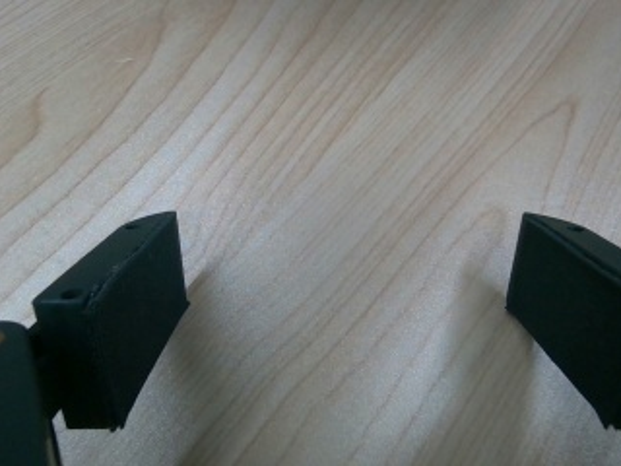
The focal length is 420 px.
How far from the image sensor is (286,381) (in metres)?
0.094

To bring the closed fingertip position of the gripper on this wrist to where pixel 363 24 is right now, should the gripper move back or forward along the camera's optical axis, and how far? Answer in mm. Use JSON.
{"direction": "forward", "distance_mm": 33}

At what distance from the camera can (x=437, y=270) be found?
105mm

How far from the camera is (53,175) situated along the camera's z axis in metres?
0.118

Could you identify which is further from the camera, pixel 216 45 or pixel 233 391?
pixel 216 45

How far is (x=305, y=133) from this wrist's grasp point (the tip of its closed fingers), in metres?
0.036

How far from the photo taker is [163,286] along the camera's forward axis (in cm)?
8.2

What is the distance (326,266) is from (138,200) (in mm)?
54

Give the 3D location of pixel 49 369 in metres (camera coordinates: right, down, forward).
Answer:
(-0.038, 0.020, 0.062)

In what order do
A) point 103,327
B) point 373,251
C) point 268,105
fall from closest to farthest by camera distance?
point 103,327, point 373,251, point 268,105

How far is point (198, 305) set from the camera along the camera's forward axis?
102 millimetres

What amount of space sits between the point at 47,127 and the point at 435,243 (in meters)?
0.117

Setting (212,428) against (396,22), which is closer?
(212,428)

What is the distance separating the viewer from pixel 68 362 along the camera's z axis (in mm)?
62

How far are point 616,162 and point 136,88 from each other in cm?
14.5

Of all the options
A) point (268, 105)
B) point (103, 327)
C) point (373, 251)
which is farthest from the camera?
point (268, 105)

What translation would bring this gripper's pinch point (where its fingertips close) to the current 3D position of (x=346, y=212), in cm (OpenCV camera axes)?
(-0.1, -0.7, 0.1)

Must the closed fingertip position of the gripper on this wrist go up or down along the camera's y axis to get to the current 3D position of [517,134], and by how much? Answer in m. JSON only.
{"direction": "up", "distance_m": 0.031}

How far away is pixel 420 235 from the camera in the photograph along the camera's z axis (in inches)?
4.30

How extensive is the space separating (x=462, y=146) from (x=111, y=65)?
113mm

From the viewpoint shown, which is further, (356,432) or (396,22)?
(396,22)

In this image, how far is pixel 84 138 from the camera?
0.124 meters

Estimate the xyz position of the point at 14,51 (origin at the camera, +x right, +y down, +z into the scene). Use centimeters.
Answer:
(-9.8, -6.0, 13.9)

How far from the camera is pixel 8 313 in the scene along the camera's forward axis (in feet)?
0.333

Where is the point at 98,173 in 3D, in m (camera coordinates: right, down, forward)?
(-0.060, -0.017, 0.118)

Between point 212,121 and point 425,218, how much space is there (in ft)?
0.224

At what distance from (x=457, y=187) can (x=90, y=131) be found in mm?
107
